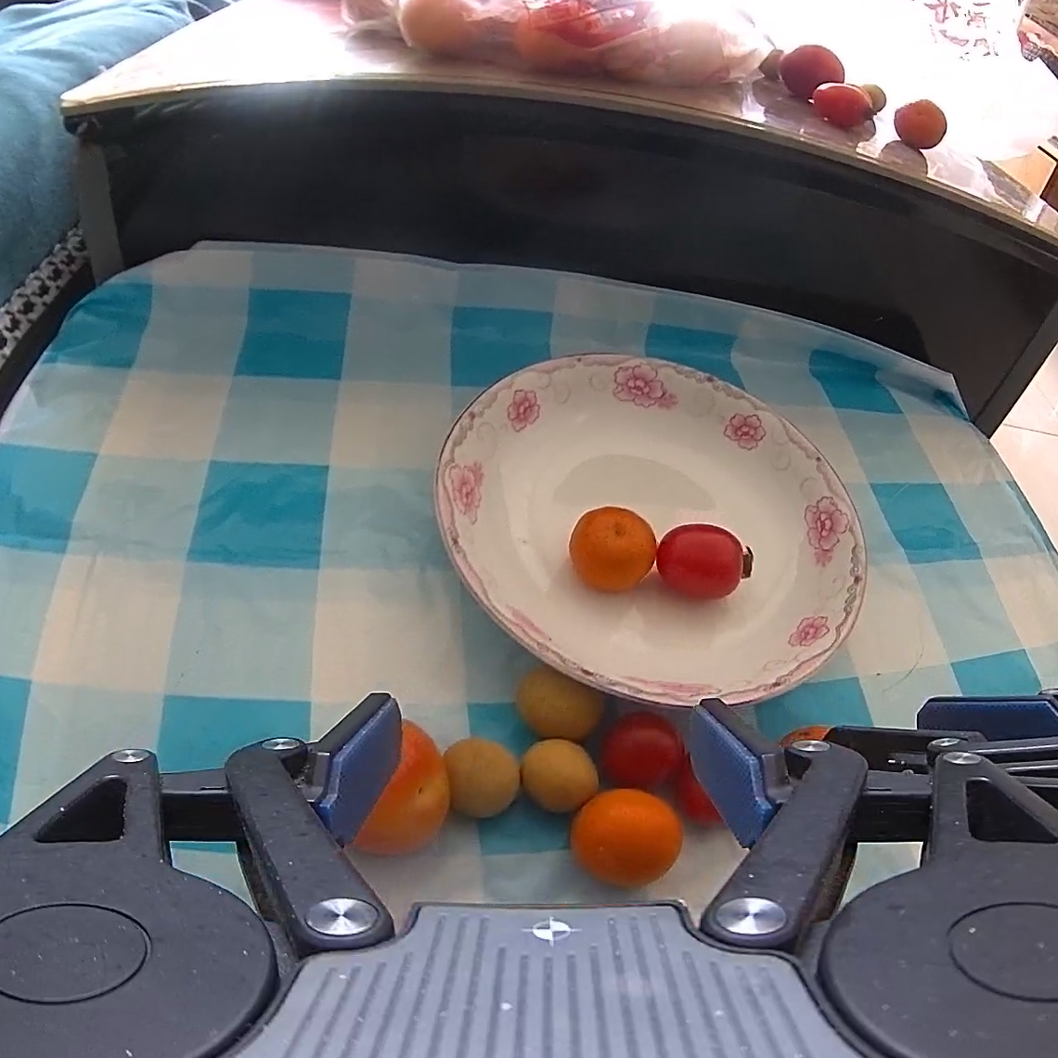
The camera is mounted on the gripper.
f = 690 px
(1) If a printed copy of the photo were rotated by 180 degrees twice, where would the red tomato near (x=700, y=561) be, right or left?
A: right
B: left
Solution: A: right
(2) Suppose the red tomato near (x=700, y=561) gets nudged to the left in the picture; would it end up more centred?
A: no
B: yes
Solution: B: yes
